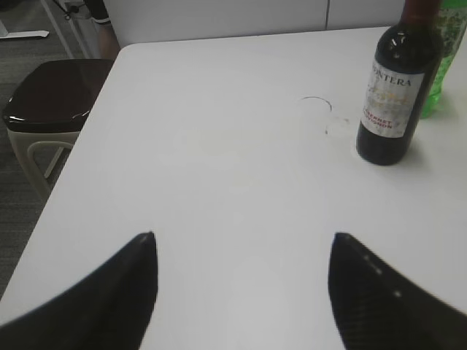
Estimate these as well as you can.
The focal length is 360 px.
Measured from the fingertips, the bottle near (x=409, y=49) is 292 mm away.
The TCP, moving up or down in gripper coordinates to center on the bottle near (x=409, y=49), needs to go 56 mm up.
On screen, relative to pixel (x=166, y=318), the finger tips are higher.
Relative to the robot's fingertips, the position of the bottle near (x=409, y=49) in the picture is higher.
